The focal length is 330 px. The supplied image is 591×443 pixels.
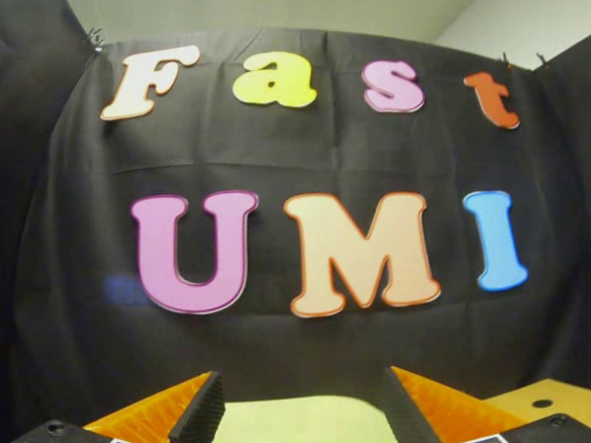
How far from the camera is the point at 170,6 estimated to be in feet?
4.65

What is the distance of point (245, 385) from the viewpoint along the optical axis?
0.60 meters

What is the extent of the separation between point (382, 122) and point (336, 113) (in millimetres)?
123

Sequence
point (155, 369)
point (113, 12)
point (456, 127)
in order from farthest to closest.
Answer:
1. point (113, 12)
2. point (456, 127)
3. point (155, 369)

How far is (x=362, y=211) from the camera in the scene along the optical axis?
0.71 metres

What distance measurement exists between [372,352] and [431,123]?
26.92 inches

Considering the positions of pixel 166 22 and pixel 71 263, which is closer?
pixel 71 263

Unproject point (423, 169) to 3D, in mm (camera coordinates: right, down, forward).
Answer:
(321, -150, 760)

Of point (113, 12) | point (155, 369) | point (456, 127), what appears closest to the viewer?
point (155, 369)

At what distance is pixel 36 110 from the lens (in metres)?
0.63

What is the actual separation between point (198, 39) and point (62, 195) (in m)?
0.65

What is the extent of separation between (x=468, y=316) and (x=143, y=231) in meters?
0.78

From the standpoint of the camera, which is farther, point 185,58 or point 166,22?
point 166,22

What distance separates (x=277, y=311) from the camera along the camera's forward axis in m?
0.64

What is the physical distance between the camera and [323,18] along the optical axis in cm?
154.3

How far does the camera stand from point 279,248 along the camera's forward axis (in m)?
0.68

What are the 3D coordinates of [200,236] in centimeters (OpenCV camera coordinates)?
(-20.3, 3.5, 67.3)

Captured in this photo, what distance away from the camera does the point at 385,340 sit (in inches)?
25.16

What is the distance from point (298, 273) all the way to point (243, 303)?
0.14 m

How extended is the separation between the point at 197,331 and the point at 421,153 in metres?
0.72

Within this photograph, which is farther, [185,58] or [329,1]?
[329,1]

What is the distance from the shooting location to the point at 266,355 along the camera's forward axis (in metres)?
0.62

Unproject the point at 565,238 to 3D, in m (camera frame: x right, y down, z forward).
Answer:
(0.772, 0.046, 0.692)
